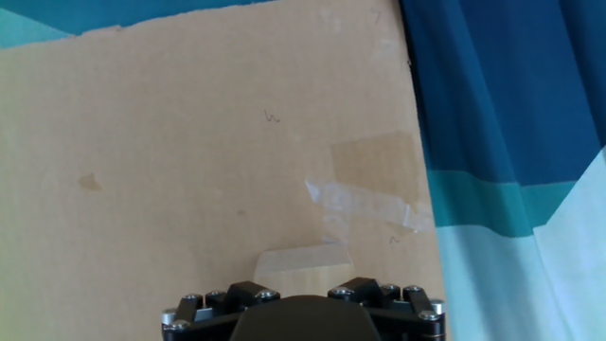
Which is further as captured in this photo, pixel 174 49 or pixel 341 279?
pixel 174 49

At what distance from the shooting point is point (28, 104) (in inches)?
12.08

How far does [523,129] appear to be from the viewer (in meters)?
0.32

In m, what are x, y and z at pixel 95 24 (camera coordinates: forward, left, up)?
(0.309, 0.152, 0.110)

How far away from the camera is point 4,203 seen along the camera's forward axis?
1.013 feet

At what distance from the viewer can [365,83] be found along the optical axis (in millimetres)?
307

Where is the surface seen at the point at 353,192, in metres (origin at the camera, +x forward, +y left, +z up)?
(0.310, -0.034, -0.012)

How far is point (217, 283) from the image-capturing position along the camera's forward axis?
312 mm

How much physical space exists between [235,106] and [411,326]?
0.22 metres

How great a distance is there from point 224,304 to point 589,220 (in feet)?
0.95

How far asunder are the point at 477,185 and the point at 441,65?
86 millimetres

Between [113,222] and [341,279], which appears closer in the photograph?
[341,279]

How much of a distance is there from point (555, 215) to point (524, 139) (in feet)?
0.20

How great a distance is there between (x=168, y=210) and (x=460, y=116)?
0.709 feet

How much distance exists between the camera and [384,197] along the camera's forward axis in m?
0.31

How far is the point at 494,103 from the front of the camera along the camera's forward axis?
0.32 metres

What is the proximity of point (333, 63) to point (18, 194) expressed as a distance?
0.806 ft

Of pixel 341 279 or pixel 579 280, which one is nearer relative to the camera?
pixel 341 279

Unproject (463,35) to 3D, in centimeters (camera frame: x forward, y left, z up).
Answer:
(27.8, -10.2, 9.1)

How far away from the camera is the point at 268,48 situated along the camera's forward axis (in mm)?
307

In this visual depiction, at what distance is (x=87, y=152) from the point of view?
0.31 metres
